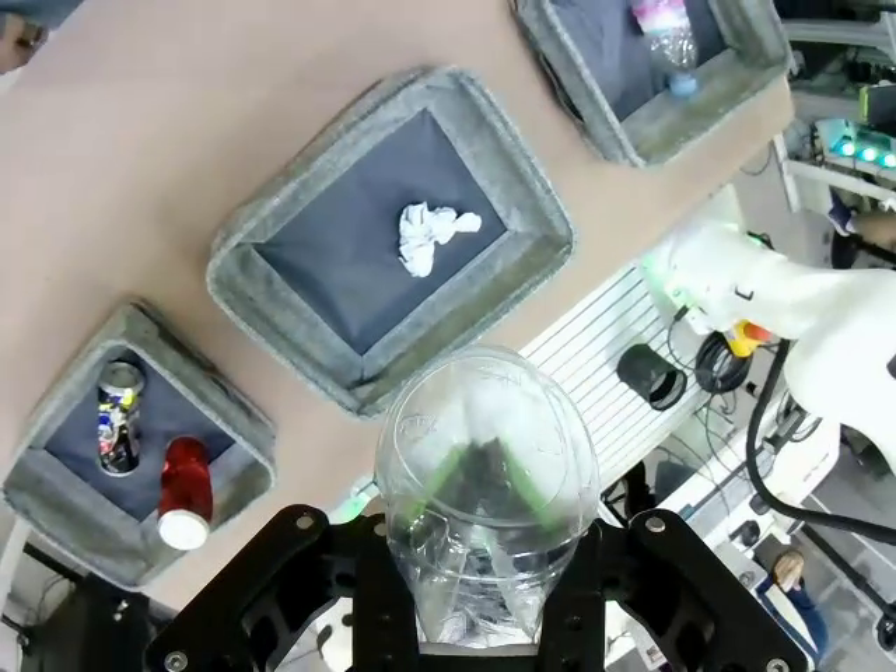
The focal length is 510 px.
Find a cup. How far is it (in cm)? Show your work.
Pixel: (483, 406)
Opposite edges: (386, 515), (597, 475)
Size in the image = √((597 - 386)² + (515 - 475)²) = 215 px
Real size ≈ 4.7 cm
Distance = focal length · real size / size in the image = 510 · 4.7 / 215 = 11.1 cm
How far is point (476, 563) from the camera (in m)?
0.094
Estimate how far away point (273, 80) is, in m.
0.390
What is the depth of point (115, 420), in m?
0.425
